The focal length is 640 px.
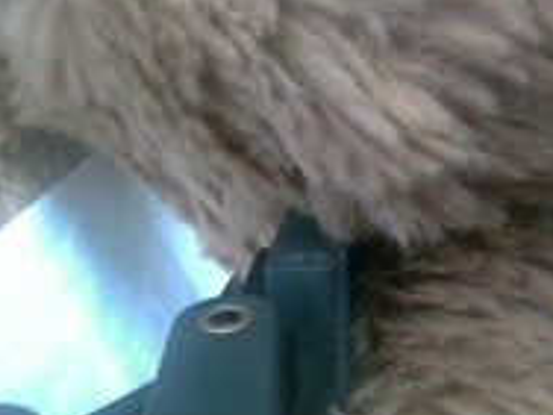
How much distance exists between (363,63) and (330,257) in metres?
0.02

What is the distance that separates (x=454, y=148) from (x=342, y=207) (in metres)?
0.02

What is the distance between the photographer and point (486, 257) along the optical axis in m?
0.08

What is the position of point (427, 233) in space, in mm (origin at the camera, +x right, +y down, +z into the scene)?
(19, 3, 80)

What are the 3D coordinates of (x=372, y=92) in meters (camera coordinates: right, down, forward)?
(0.011, -0.013, 0.073)

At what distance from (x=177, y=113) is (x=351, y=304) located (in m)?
0.03

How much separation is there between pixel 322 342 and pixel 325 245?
1.2 cm

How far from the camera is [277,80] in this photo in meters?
0.08

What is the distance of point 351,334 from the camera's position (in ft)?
0.28

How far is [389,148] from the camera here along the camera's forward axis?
0.241ft

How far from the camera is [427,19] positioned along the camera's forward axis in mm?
70

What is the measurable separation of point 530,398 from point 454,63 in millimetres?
41

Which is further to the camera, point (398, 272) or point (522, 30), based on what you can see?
point (398, 272)

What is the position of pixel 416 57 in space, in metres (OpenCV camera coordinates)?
(0.016, -0.017, 0.071)

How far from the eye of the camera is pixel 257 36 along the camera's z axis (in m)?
0.07

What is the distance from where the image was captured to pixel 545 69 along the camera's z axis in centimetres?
6.7

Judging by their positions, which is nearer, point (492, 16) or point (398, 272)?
point (492, 16)

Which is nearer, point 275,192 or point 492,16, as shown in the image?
point 492,16

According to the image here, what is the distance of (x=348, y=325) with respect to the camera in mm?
83

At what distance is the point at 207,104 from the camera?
0.08 m
